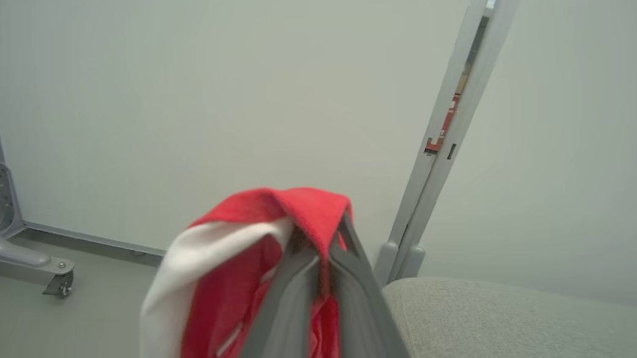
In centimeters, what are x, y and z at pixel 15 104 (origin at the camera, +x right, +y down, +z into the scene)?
(-71.3, -17.7, 68.1)

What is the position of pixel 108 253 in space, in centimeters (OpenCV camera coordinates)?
(-63.0, 22.2, 85.9)

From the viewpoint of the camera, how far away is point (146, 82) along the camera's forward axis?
0.651 metres

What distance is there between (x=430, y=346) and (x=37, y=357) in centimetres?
75.5

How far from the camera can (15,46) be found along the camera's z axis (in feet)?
2.086

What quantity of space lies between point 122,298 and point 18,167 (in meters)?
0.434

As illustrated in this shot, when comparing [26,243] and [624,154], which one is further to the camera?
[26,243]

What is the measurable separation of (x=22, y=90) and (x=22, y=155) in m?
0.167

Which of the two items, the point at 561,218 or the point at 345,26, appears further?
the point at 561,218

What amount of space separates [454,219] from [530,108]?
281 millimetres

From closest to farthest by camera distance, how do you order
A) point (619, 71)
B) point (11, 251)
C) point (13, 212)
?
point (619, 71), point (11, 251), point (13, 212)

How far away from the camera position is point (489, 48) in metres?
0.592

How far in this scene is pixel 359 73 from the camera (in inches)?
24.49

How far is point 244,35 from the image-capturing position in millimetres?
608

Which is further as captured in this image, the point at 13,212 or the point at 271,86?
the point at 13,212

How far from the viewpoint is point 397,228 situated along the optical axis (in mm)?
736

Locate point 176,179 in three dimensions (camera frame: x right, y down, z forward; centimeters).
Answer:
(-34.2, -0.1, 72.1)

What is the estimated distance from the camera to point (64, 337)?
59.1cm

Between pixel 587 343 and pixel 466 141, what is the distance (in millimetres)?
425

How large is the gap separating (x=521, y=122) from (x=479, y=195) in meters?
0.176

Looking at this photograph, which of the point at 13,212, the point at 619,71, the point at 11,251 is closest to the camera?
the point at 619,71

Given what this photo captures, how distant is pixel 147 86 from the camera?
653 mm

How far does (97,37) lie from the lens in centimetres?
62.2
